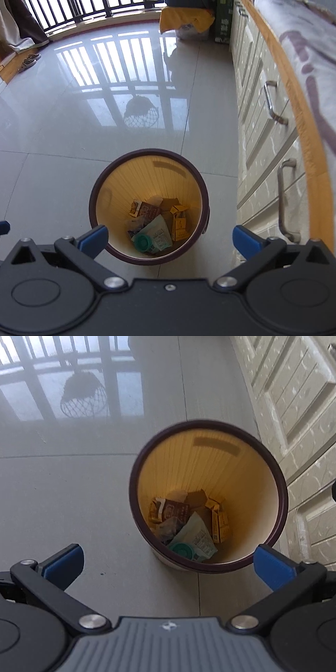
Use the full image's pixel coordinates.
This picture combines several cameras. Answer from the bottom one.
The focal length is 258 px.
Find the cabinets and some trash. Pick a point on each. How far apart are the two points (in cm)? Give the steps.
Cabinets: pixel (307, 390), depth ≈ 45.0 cm
Trash: pixel (190, 521), depth ≈ 54.0 cm
Offset across the image ≈ 36.4 cm
Depth offset = 54.0 − 45.0 = 9.0 cm
Straight-line distance = √(offset across the image² + depth offset²) = √(36.4² + 9.0²) = 37.5 cm
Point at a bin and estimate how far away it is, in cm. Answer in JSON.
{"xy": [276, 476], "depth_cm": 40.3}
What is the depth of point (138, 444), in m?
0.710
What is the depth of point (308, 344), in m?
0.413
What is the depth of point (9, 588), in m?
0.078
